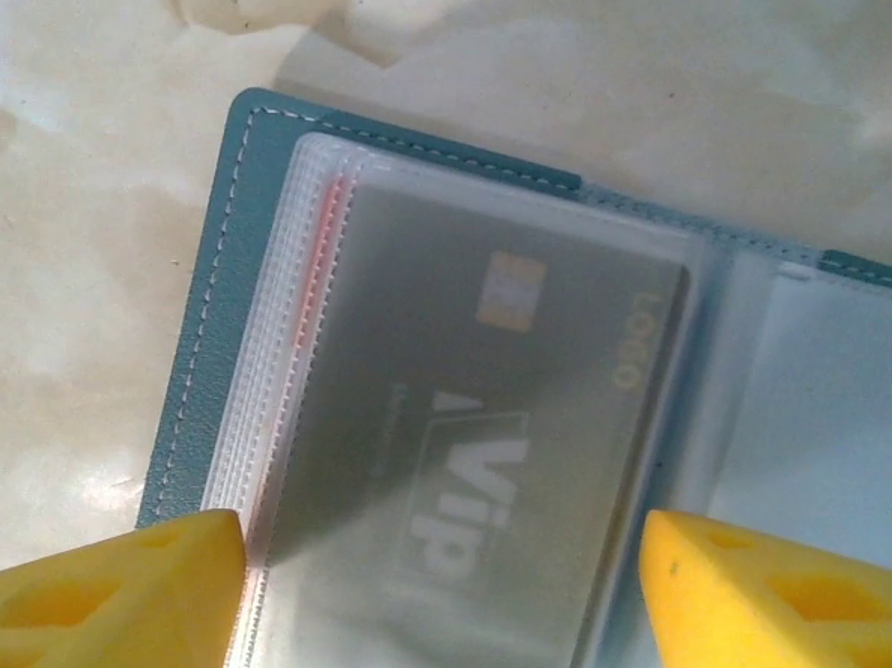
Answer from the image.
The left/right gap between the gripper fingers and the grey VIP card located at (486, 378) measures 6 mm to the right.
The gripper's vertical error to the card holder located at (459, 355), expressed in its own frame, is 27 mm up.
Centering the tool tip on the card holder located at (459, 355) calls for a sideways translation of 2 mm to the right.
To be level with the card holder located at (459, 355), the gripper must still advance 12 mm.
